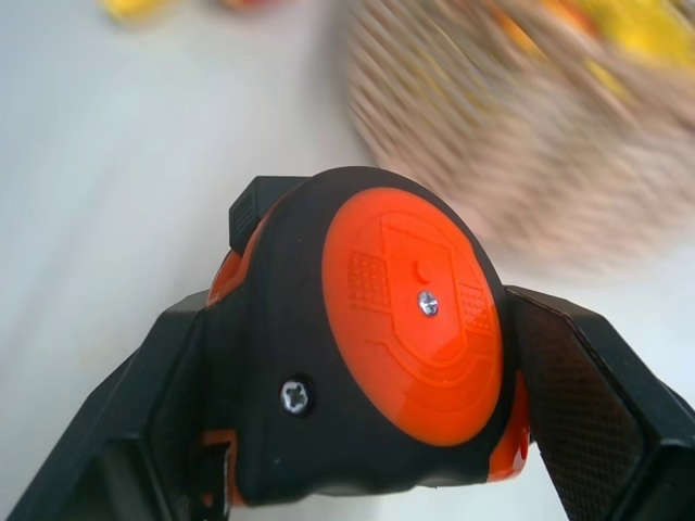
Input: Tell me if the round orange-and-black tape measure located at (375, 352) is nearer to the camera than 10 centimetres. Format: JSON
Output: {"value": true}
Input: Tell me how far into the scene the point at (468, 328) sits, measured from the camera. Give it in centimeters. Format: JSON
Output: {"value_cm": 8.6}
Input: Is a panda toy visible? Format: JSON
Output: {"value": false}
